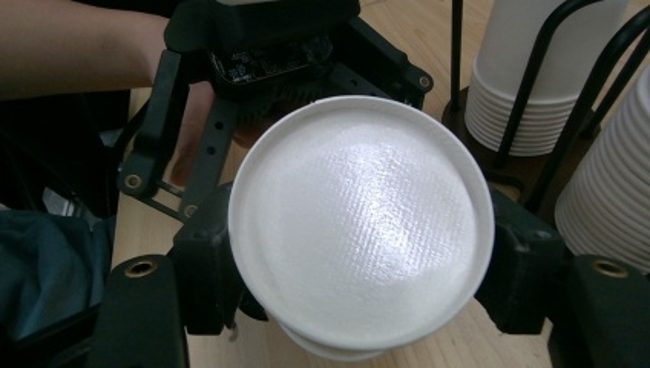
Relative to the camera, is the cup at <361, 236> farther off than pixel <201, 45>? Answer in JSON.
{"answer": false}
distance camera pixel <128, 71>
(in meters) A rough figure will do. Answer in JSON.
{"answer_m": 0.23}
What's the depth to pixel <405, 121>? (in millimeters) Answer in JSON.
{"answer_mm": 81}
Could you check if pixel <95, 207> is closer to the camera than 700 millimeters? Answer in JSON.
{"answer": true}
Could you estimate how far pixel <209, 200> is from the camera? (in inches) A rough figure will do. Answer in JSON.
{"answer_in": 3}
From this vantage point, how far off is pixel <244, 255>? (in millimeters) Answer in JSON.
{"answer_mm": 71}
